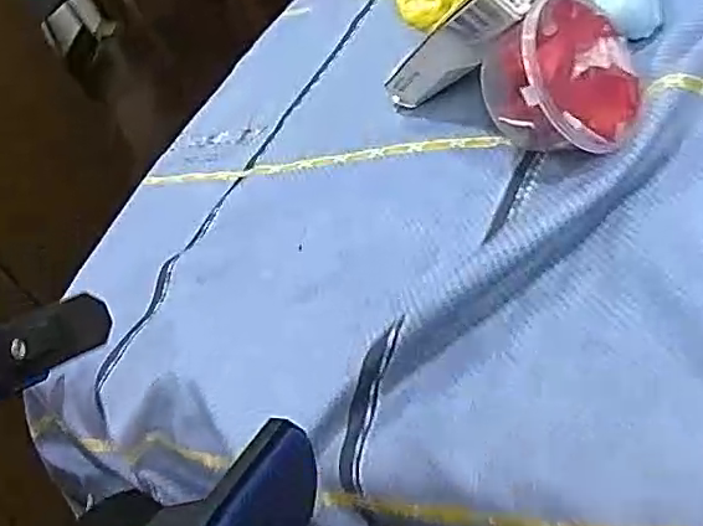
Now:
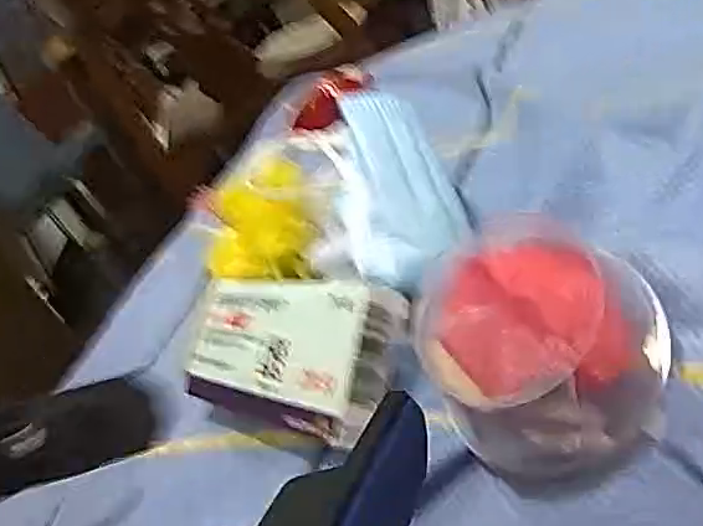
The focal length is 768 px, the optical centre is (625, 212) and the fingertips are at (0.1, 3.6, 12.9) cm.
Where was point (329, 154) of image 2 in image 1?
out of view
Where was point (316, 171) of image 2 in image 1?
out of view
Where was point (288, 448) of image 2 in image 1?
[504, 142]
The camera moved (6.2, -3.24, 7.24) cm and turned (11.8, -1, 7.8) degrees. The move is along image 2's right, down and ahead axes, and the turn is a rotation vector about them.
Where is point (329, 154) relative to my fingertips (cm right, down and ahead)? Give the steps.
Same point in image 1: out of view, so can't triangulate
Estimated depth ≈ 27.2 cm
Right of the camera ≈ -11.1 cm
Down from the camera ≈ -2.2 cm
Offset = (right, down, depth) - fingertips = (-11.1, -2.2, 27.2) - (0.1, 3.6, 12.9) = (-11.2, -5.8, 14.3) cm
Between the fingers? no
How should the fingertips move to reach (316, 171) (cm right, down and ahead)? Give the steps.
Same point in image 1: out of view, so can't triangulate
Estimated depth ≈ 27.6 cm
Right of the camera ≈ -11.8 cm
Down from the camera ≈ -1.6 cm
Offset = (right, down, depth) - fingertips = (-11.8, -1.6, 27.6) - (0.1, 3.6, 12.9) = (-11.9, -5.2, 14.7) cm
Between the fingers? no
